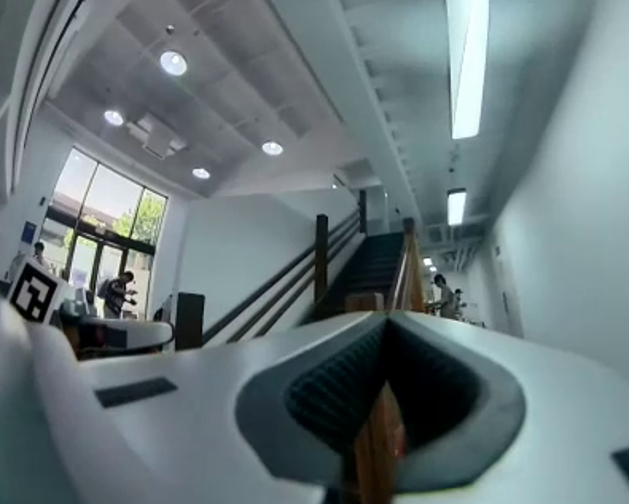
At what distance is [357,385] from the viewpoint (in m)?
0.098

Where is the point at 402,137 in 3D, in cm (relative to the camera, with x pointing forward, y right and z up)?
(187.3, 75.1, 101.0)

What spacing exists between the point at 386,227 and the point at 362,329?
510.2 cm

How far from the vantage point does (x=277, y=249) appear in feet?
10.430

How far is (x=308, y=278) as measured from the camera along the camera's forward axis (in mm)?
3535

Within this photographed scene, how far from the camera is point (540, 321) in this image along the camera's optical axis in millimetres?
1753

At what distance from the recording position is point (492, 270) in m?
3.686

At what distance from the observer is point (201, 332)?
1.933 metres

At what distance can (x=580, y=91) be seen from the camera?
1.674ft

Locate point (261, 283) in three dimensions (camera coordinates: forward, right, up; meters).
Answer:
(2.843, -0.588, -0.351)

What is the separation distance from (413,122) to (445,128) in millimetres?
319

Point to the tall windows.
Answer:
(109, 214)

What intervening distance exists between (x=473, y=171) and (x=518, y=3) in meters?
1.998

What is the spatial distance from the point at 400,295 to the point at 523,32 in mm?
2158

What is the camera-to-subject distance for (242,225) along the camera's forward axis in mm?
2726

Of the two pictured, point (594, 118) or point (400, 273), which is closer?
point (594, 118)

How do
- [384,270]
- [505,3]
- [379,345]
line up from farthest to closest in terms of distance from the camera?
1. [384,270]
2. [505,3]
3. [379,345]

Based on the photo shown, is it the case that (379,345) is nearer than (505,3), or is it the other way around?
(379,345)
